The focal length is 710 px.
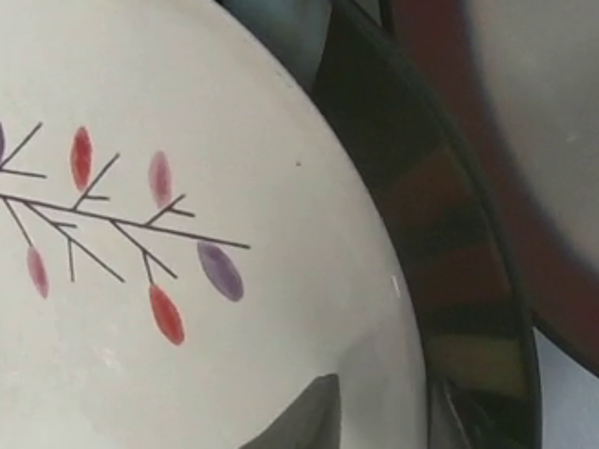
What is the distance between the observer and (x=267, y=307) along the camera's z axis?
6.45 inches

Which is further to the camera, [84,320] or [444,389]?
[84,320]

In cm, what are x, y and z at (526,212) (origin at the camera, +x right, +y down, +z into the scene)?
(5.2, -0.3, 16.0)

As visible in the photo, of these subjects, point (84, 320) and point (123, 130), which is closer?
point (123, 130)

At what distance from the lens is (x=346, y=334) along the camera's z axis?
5.96 inches

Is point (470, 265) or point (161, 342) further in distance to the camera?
point (161, 342)

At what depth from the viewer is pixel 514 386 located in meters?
0.133

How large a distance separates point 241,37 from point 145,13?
24mm

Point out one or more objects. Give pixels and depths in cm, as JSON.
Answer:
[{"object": "pink-and-white plate", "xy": [73, 232], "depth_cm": 19.2}]

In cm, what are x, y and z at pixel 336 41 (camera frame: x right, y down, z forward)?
(0.8, -3.5, 14.2)

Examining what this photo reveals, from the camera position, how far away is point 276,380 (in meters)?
0.167

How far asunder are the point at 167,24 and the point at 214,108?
0.019m

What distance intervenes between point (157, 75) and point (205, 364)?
6.9cm

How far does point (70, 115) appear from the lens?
181 millimetres

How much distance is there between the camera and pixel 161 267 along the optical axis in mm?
180

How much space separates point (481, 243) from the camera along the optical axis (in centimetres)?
13.2

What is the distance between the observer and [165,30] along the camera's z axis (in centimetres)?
15.8

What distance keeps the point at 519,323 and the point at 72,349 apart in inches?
5.04
